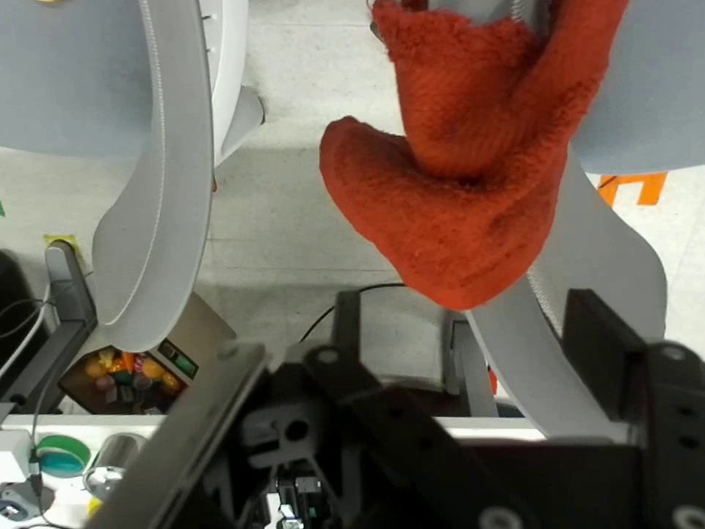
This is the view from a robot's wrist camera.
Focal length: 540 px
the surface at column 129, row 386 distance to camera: 1.4 meters
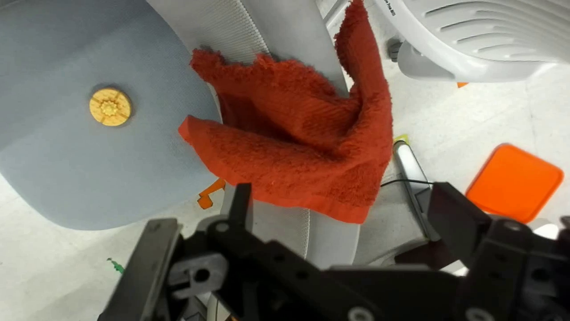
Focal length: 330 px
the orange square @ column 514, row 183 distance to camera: 1.4 meters
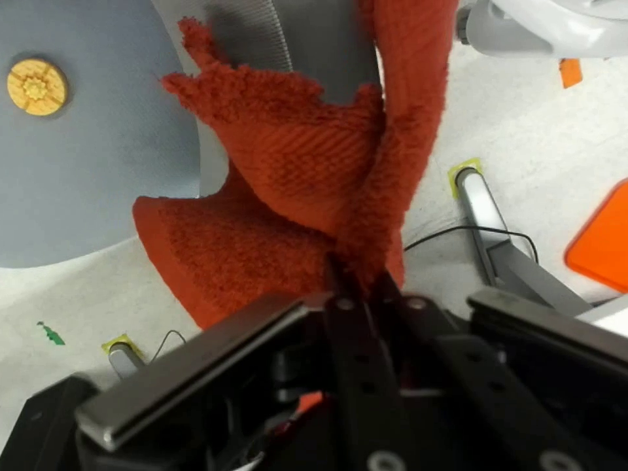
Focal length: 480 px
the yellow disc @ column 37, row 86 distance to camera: 0.6 meters
